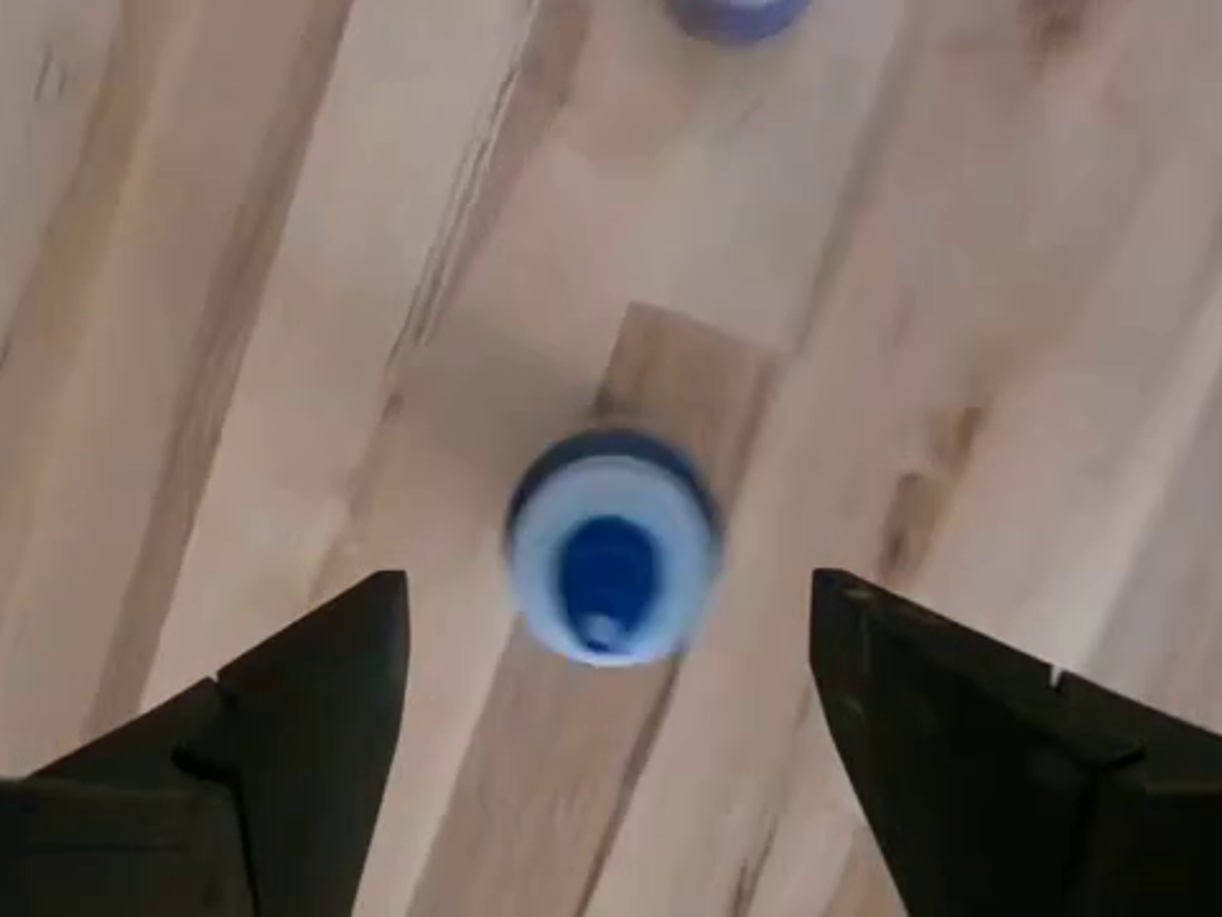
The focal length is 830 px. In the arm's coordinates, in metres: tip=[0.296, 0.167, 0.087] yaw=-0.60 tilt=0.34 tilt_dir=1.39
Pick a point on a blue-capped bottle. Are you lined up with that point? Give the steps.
Blue-capped bottle: at (609, 541)
Where the gripper would land: (620, 599)
Offset right in the picture: about -0.002 m
Offset up in the picture: about 0.008 m
Picture right, in the arm's axes = (cos(yaw), sin(yaw)) = (cos(-0.60), sin(-0.60)) = (0.825, -0.565)
Picture up, in the arm's axes = (-sin(yaw), cos(yaw)) = (0.565, 0.825)
Move = offset right * picture right + offset up * picture up = -0.002 * (0.825, -0.565) + 0.008 * (0.565, 0.825) = (0.003, 0.008) m
New position = tip + move = (0.296, 0.167) + (0.003, 0.008) = (0.299, 0.175) m
Length of the move = sqrt(0.003^2 + 0.008^2) = 0.009 m
Lined up (within 0.02 m)? 0.009 < 0.02, so yes
